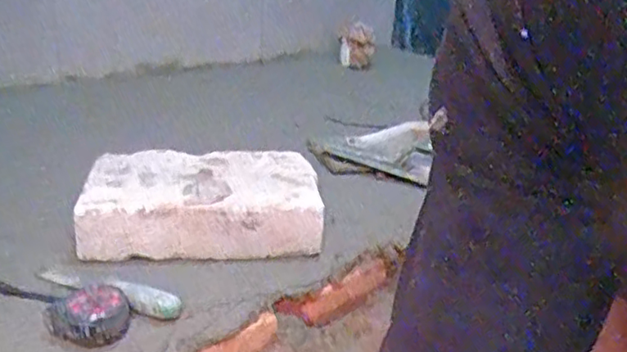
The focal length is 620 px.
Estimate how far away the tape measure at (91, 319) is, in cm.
64.5
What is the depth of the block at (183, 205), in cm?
86.2
